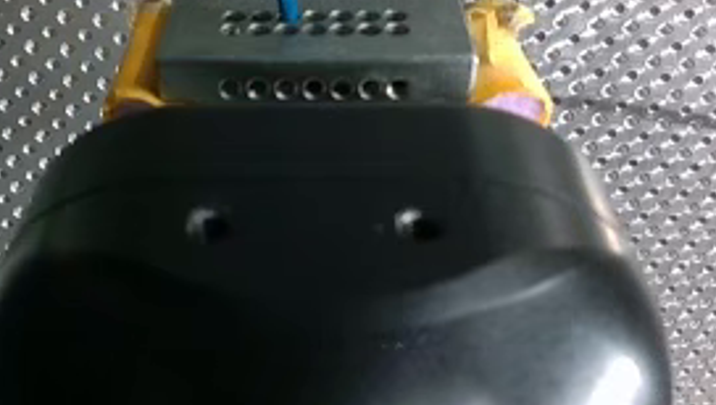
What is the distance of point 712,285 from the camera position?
589 mm

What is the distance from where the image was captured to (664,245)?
0.56m

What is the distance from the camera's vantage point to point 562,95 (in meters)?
0.49

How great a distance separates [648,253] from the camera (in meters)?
0.57

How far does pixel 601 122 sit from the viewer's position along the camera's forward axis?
1.649ft

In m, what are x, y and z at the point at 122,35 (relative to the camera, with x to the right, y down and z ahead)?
(-0.137, -0.098, 0.447)

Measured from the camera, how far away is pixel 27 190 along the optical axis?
0.50 meters

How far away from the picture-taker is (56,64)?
0.45m

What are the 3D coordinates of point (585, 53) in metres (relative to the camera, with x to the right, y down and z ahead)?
(0.133, -0.088, 0.477)

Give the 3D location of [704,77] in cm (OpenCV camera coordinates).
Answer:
(20.4, -7.5, 48.8)

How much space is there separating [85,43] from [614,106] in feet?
1.05

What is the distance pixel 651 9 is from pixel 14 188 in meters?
0.41

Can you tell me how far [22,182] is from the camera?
497 mm

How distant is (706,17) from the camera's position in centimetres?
46.5

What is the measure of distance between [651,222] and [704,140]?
6.5 centimetres
